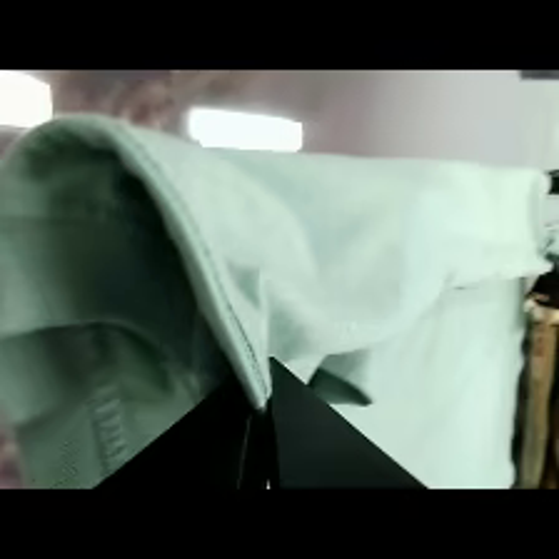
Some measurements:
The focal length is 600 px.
**Report the depth value at point <158, 103>. Use cm.**
20.7 cm

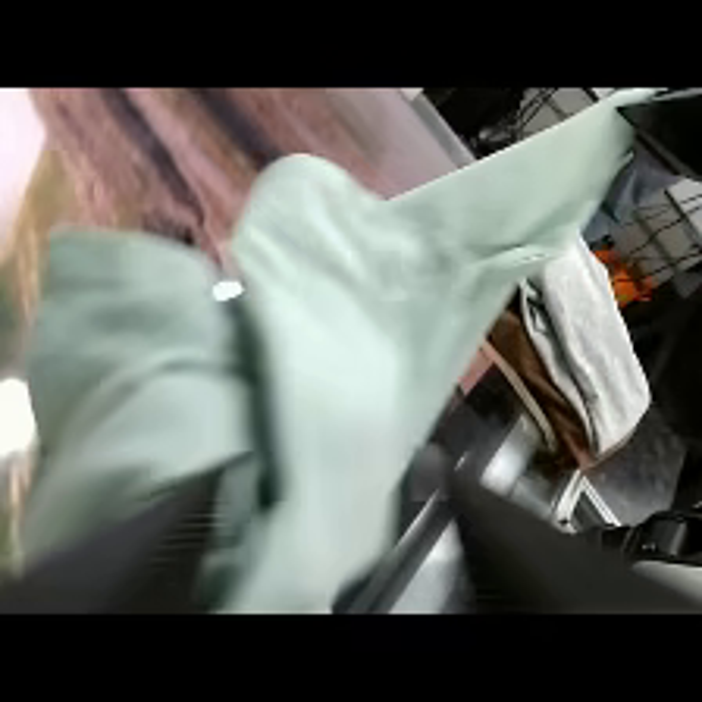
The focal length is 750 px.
**Report the depth value at point <590, 465>. Use cm.**
95.8 cm

